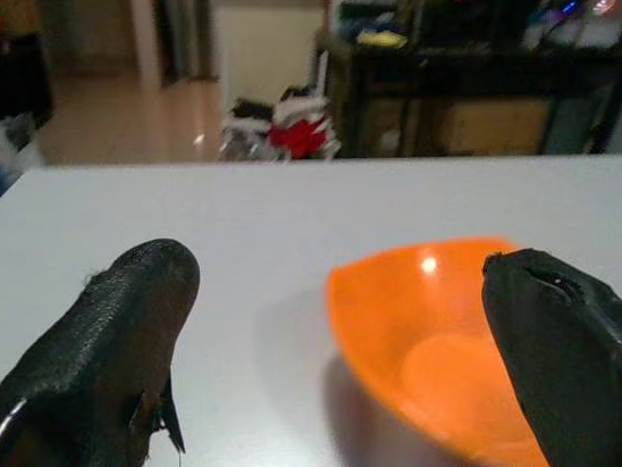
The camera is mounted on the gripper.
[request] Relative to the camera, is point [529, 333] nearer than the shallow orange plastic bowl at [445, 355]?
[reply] yes
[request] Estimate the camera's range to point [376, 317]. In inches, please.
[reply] Estimated at 11.7 inches.
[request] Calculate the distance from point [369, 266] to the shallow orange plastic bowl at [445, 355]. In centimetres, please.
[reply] The distance is about 7.3 centimetres.
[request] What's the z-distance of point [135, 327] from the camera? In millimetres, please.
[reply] Around 69 millimetres.
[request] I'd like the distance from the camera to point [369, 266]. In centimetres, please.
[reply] Point [369, 266] sits about 31.0 centimetres away.
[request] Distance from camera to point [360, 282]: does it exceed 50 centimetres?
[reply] no
